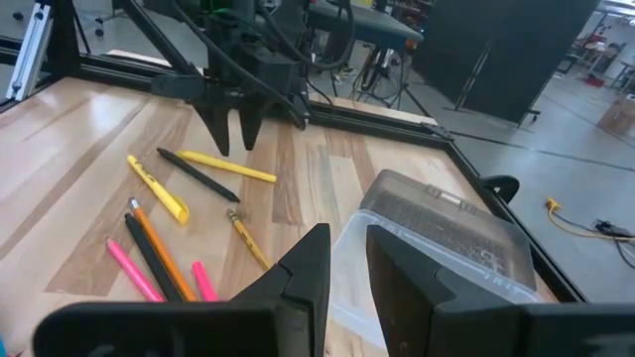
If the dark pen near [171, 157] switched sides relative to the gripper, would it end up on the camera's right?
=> yes
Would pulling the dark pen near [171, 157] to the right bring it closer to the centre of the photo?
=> yes
